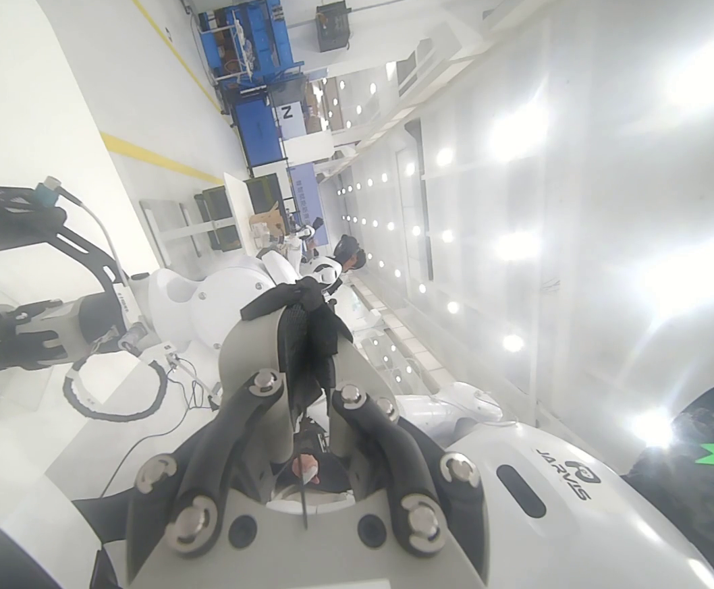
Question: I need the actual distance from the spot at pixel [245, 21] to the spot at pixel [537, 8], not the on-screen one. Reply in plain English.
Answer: Straight-line distance, the spot at pixel [245, 21] to the spot at pixel [537, 8]: 3.82 metres.

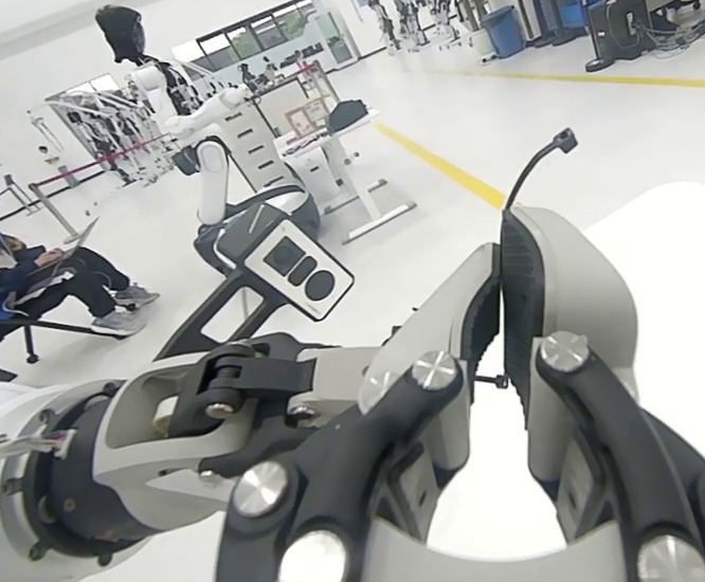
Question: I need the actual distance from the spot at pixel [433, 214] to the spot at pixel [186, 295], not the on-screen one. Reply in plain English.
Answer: Straight-line distance, the spot at pixel [433, 214] to the spot at pixel [186, 295]: 1.66 metres.

